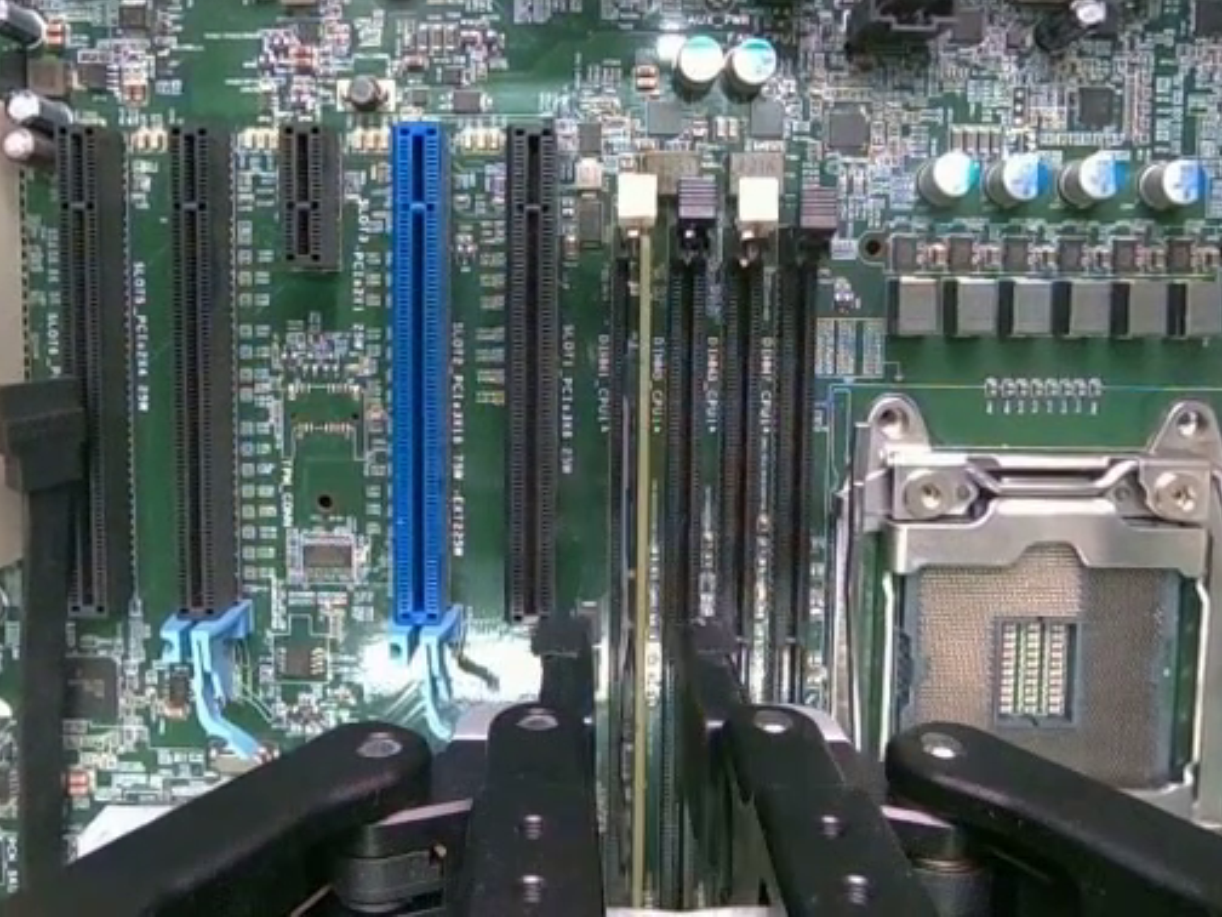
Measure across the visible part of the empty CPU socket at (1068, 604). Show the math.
True size: about 6.2 cm
Edge pixels: (882, 602), (1204, 607)
Size in pixels = sqrt((1204 - 882)^2 + (607 - 602)^2) = 322 px
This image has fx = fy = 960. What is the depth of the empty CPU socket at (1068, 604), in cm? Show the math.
Distance = focal length * true size / size in pixels = 960 * 6.2 / 322 = 18.5 cm
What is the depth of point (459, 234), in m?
0.180
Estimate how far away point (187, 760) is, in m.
0.187
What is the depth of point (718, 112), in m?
0.178
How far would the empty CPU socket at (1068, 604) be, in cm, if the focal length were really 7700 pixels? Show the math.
Distance = focal length * true size / size in pixels = 7700 * 6.2 / 322 = 148.3 cm
